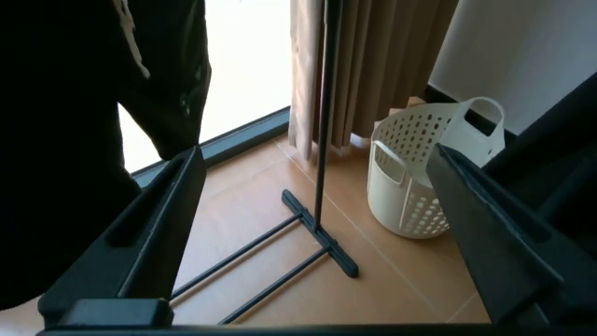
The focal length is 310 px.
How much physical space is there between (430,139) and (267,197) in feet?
2.228

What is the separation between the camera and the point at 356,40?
3.366 feet

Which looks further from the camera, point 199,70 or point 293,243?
point 293,243

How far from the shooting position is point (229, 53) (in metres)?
1.154

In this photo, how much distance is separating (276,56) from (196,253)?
33.38 inches

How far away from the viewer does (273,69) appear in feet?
4.329

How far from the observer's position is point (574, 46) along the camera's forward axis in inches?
41.54

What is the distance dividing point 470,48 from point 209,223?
134.7cm

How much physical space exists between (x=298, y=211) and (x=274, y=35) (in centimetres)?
70.4

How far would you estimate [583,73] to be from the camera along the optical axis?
1.069 meters

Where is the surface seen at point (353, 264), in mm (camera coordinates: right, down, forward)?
(187, 318, 1012)

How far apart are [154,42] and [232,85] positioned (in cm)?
84.7

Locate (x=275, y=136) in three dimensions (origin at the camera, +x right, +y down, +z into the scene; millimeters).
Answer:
(-100, -155, 1445)

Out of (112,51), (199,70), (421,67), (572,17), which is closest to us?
(112,51)

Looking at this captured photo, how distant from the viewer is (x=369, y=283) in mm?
998

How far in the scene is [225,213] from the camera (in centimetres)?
117.6

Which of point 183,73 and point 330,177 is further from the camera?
point 330,177

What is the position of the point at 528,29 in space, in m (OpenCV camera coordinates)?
(0.878, -0.531, 1.141)

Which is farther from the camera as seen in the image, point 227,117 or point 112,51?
point 227,117

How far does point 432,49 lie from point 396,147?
0.576 metres

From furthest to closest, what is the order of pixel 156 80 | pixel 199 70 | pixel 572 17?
1. pixel 572 17
2. pixel 199 70
3. pixel 156 80

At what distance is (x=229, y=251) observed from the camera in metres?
1.072

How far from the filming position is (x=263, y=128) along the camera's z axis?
4.607ft
